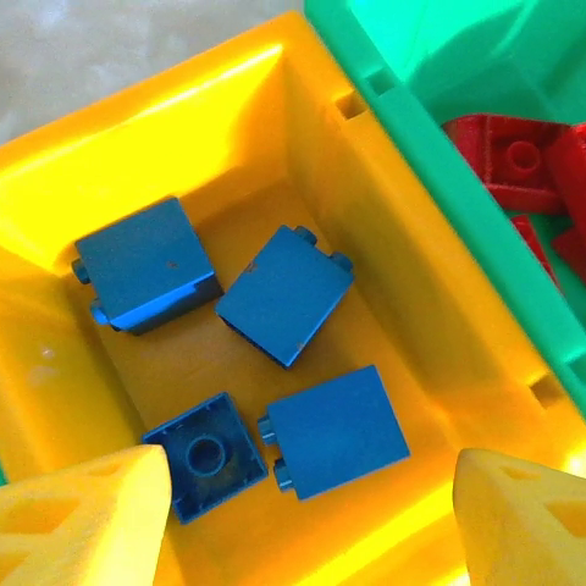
If you crop this photo a little at a time from the bottom edge, which of the blue lego at (147, 265) or the blue brick at (214, 458) gets cut off first?
Answer: The blue brick.
After a quarter turn clockwise of the image, which of the blue lego at (147, 265) or the blue brick at (214, 458) lies closer to the left edge?
Answer: The blue brick.
